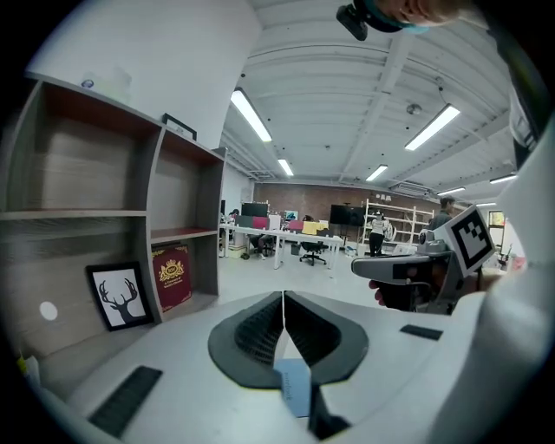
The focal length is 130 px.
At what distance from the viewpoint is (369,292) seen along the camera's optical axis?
1.786 m

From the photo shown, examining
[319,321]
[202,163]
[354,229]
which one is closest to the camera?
[319,321]

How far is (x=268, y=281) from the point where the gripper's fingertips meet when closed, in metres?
2.127

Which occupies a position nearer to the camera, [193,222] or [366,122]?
[193,222]

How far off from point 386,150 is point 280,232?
3119 millimetres

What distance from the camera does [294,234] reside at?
2366 millimetres

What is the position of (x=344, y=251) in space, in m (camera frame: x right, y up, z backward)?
(2.412, -0.954, -4.546)

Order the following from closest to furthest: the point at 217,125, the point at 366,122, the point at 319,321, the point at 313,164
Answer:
1. the point at 319,321
2. the point at 217,125
3. the point at 366,122
4. the point at 313,164

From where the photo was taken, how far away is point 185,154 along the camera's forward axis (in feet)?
1.205

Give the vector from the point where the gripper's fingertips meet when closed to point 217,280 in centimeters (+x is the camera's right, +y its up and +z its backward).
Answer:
(-26.2, -17.0, -36.9)

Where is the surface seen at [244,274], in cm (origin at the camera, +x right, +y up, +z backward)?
(-63.1, -86.6, -218.9)

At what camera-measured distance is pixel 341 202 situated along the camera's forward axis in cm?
462.8

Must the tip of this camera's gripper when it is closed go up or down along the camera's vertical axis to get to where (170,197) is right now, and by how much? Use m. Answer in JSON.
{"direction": "up", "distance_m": 0.152}

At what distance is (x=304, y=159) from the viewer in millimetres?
3642

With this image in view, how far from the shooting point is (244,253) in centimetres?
305.3

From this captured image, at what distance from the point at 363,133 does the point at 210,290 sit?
2945mm

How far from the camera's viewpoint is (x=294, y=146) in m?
2.959

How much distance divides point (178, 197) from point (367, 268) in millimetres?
573

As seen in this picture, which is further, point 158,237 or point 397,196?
point 397,196

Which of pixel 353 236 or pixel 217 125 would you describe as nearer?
pixel 217 125

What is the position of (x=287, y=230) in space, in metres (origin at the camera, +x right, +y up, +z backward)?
(0.148, -0.094, -2.549)

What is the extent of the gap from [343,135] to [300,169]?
2228 mm

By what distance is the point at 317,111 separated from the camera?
1730 millimetres

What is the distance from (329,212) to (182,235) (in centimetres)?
493.2

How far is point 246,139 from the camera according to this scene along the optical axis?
9.024ft

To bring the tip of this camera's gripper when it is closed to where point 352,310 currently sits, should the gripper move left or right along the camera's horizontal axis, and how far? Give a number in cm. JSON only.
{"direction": "right", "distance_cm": 3.7}

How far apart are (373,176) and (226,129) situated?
13.245 feet
